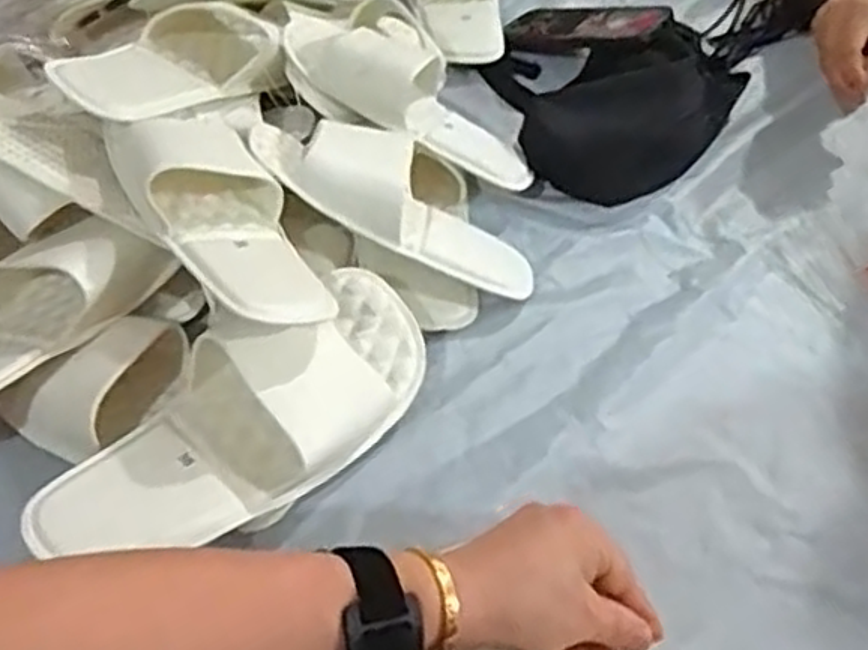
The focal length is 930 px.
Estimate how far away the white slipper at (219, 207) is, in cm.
62.6
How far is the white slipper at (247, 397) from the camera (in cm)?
57.4
